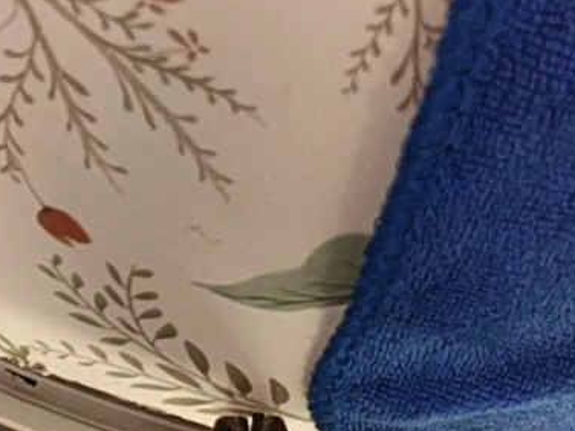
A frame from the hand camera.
Please compare the surface at 231,373 and the surface at 511,298 and say which is nearer to the camera.
the surface at 511,298

Compute the depth of the surface at 563,5 in camera coordinates.
4.5 centimeters

How far off is the surface at 74,104 from whoever took this picture?
6.1 centimeters

In terms of depth, which comes first from the camera: the surface at 142,87 or the surface at 303,407?
the surface at 142,87

In this picture, how far from the camera is the surface at 34,306?
9.0 centimeters

If I drew a straight line from the surface at 74,104 to the surface at 231,373, how long would it be?
5.7 centimeters

